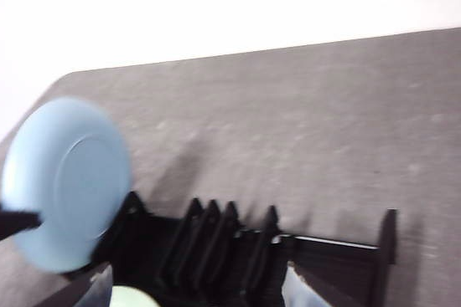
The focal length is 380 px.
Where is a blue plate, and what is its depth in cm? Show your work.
Position in the image: (67, 171)
Opposite edges: (22, 252), (101, 111)
Size in the image = sqrt((101 - 22)^2 + (252 - 111)^2) = 162 px
Real size ≈ 17.6 cm
Distance from the camera = focal length * real size / size in the image = 380 * 17.6 / 162 = 41.3 cm
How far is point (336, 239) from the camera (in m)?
0.41
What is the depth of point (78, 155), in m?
0.40
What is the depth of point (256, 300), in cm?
39.1
